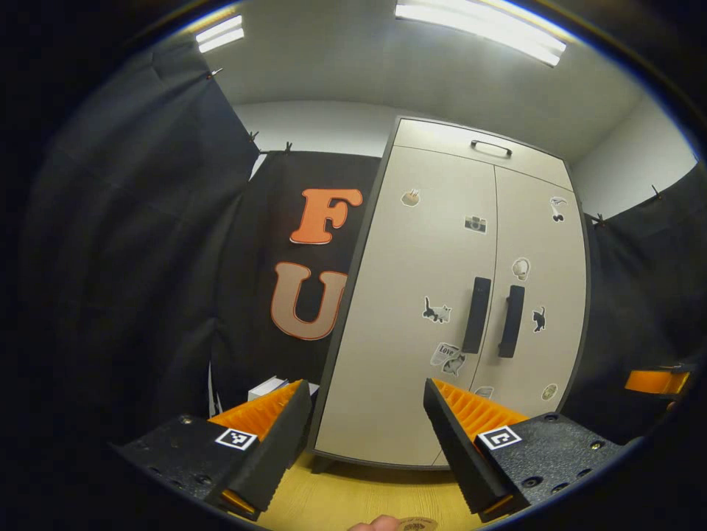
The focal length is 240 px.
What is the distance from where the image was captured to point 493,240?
16.37 inches

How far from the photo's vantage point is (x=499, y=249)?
1.337 ft

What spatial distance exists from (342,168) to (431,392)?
120.5cm

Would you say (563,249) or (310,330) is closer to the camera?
(563,249)

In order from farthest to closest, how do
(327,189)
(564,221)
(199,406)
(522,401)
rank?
(327,189)
(199,406)
(564,221)
(522,401)

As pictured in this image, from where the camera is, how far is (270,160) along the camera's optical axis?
48.12 inches

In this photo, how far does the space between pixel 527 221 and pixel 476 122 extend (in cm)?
203.1

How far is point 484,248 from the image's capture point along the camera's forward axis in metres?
0.413

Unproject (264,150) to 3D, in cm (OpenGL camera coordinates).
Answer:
(-58.7, 84.4, -128.2)

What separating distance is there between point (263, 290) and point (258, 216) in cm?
41.1

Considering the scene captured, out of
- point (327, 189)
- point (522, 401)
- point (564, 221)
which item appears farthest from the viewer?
point (327, 189)

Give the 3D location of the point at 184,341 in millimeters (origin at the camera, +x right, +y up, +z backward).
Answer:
(-643, -315, -676)

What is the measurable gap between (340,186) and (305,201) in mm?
190

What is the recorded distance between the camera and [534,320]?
13.85 inches

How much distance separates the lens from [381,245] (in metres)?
0.448

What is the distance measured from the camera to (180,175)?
0.634 meters

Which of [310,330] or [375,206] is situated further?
[310,330]

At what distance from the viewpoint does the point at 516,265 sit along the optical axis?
0.392 metres

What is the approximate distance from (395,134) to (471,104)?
1.793 meters

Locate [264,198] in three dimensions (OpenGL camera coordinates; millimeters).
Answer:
(-464, 392, -1108)

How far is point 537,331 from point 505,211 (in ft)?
0.990

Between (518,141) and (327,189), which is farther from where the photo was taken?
(327,189)

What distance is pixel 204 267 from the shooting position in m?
0.813
